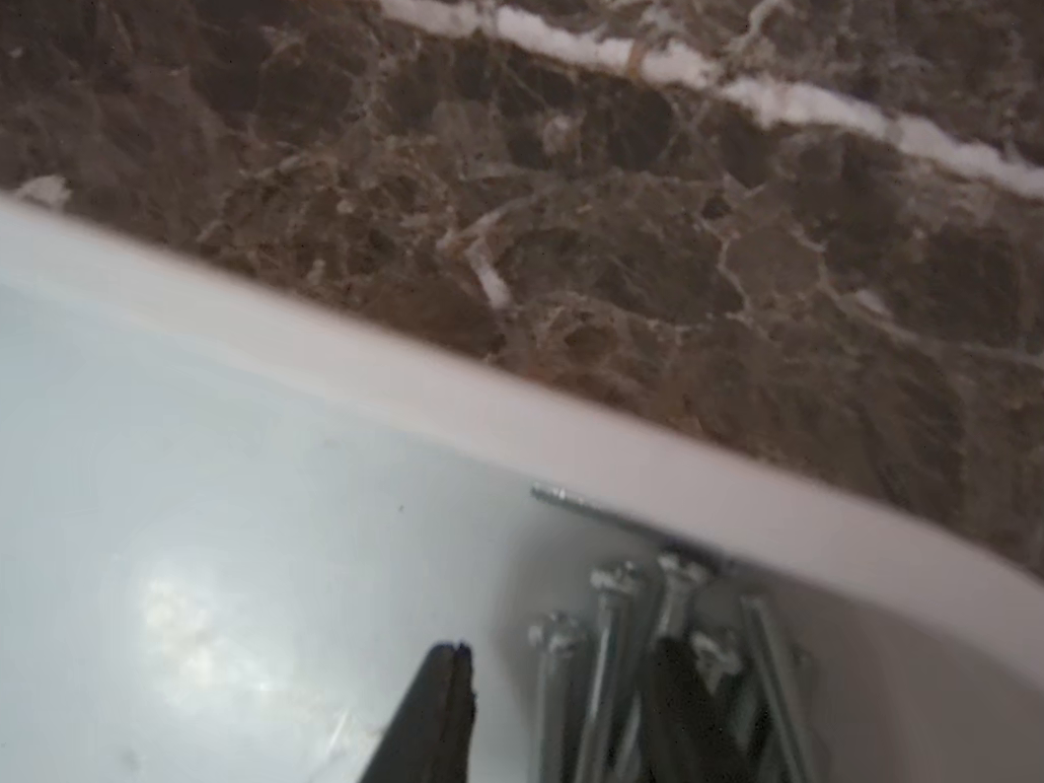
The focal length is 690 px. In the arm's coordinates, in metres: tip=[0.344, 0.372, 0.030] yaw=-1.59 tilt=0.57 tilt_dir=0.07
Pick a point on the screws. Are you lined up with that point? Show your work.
Screws: at (596, 692)
Spot straight below the gripper: (553, 649)
Offset right in the picture ~ 0.006 m
Offset up in the picture ~ -0.006 m
Picture right, in the arm's axes = (cos(yaw), sin(yaw)) = (cos(-1.59), sin(-1.59)) = (-0.019, -1.000)
Picture up, in the arm's axes = (-sin(yaw), cos(yaw)) = (1.000, -0.019)
Move = offset right * picture right + offset up * picture up = 0.006 * (-0.019, -1.000) + (-0.006) * (1.000, -0.019) = (-0.006, -0.006) m
New position = tip + move = (0.344, 0.372) + (-0.006, -0.006) = (0.338, 0.366) m
Distance to move = sqrt((-0.006)**2 + (-0.006)**2) = 0.008 m
Lined up (within 0.02 m)? 0.008 < 0.02, so yes
